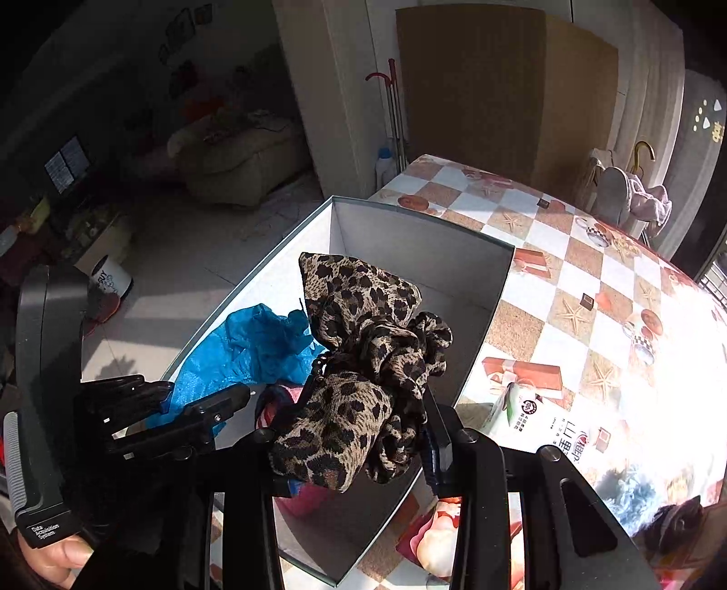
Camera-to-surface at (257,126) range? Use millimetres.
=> 1136
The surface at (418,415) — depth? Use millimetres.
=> 92
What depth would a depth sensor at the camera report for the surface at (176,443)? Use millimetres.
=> 103
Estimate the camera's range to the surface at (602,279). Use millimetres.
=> 297
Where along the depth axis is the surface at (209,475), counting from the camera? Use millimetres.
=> 62
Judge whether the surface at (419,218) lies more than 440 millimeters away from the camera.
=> No
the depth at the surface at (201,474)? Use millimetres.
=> 61
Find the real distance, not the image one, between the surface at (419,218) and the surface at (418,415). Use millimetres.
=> 216
